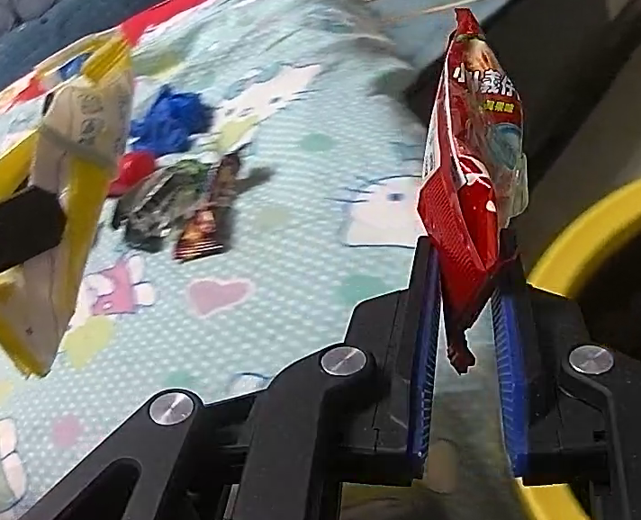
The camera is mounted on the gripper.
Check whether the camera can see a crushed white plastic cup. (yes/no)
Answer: no
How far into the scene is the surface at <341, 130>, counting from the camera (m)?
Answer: 0.342
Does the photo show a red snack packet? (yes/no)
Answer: yes
